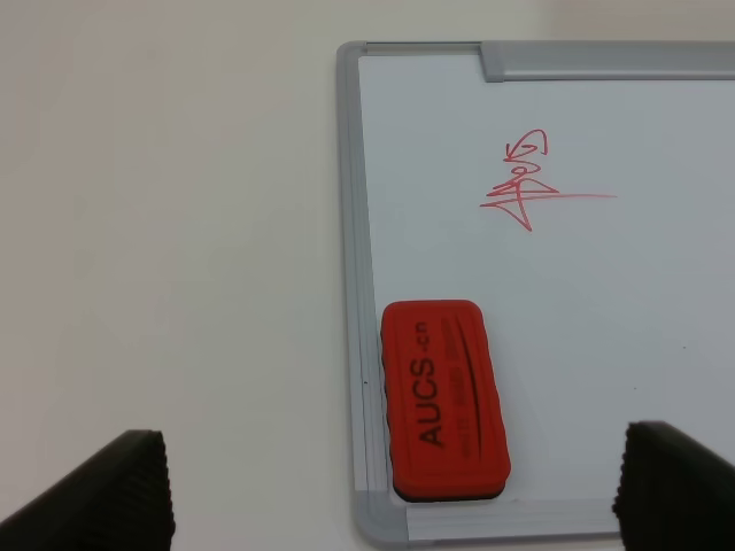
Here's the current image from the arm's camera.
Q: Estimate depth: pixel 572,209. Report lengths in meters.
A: Roughly 0.484 m.
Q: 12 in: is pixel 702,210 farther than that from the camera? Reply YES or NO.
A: YES
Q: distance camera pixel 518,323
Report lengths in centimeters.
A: Roughly 42.7 cm.
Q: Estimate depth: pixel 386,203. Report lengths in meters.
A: Approximately 0.481 m.
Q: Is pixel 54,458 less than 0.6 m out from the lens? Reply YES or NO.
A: YES
